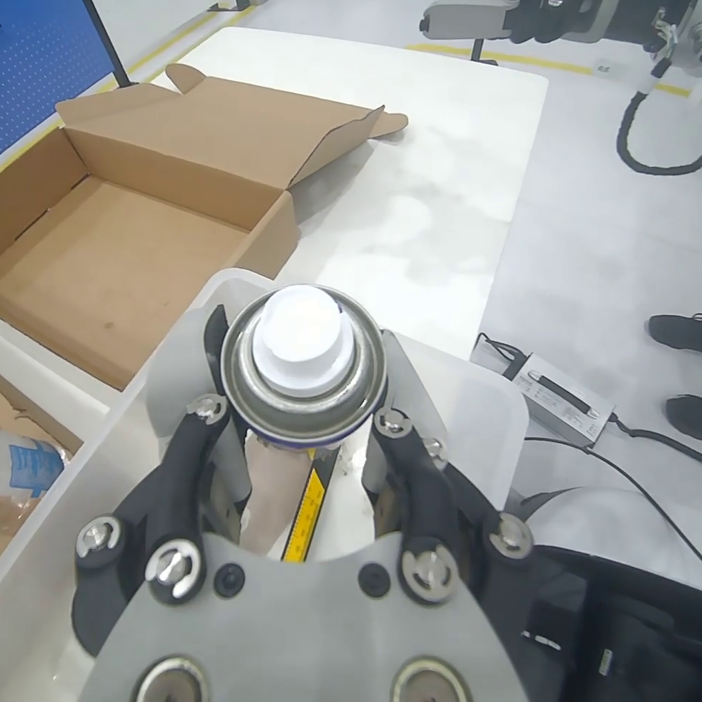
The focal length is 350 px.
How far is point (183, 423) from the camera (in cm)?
9.4
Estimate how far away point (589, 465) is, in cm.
84.5
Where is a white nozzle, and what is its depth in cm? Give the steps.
Location: (303, 337)
Edge pixels: (303, 285), (303, 397)
Apparent span = 397 − 285 = 112 px
Physical span ≈ 3.1 cm
Depth = focal length × physical span / apparent span = 350 × 3.1 / 112 = 9.7 cm
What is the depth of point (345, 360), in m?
0.100
